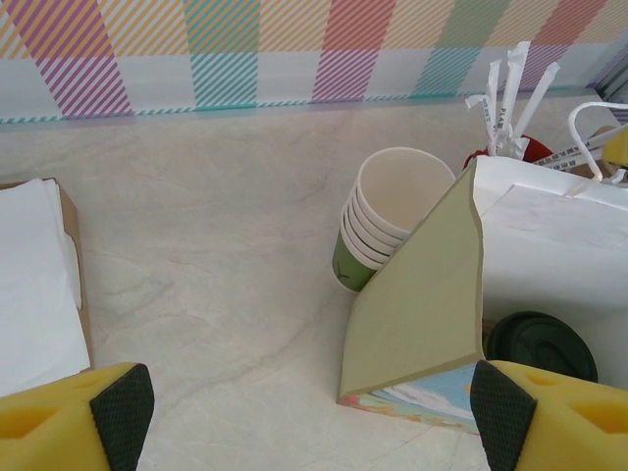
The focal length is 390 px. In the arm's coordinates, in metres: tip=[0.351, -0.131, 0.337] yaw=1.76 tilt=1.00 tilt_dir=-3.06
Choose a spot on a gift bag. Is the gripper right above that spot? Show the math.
Gift bag: at (417, 294)
Going straight down, the gripper lands at: (252, 443)
Gap right in the picture ≈ 0.088 m
Gap up in the picture ≈ 0.074 m
Picture right, in the arm's axes = (cos(yaw), sin(yaw)) = (cos(1.76), sin(1.76)) = (-0.188, 0.982)
Picture up, in the arm's axes = (-sin(yaw), cos(yaw)) = (-0.982, -0.188)
Move = gap right * picture right + gap up * picture up = 0.088 * (-0.188, 0.982) + 0.074 * (-0.982, -0.188) = (-0.089, 0.073) m
Target = tip + move = (0.351, -0.131) + (-0.089, 0.073) = (0.262, -0.058) m
Length of the move = sqrt((-0.089)^2 + 0.073^2) = 0.115 m
Lined up (within 0.02 m)? 0.115 >= 0.02, so no
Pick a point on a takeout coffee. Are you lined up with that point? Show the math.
Takeout coffee: at (538, 343)
Going straight down, the gripper lands at: (252, 443)
Gap right in the picture ≈ 0.226 m
Gap up in the picture ≈ 0.068 m
Picture right, in the arm's axes = (cos(yaw), sin(yaw)) = (cos(1.76), sin(1.76)) = (-0.188, 0.982)
Picture up, in the arm's axes = (-sin(yaw), cos(yaw)) = (-0.982, -0.188)
Move = gap right * picture right + gap up * picture up = 0.226 * (-0.188, 0.982) + 0.068 * (-0.982, -0.188) = (-0.109, 0.209) m
Target = tip + move = (0.351, -0.131) + (-0.109, 0.209) = (0.242, 0.078) m
Length of the move = sqrt((-0.109)^2 + 0.209^2) = 0.236 m
Lined up (within 0.02 m)? 0.236 >= 0.02, so no
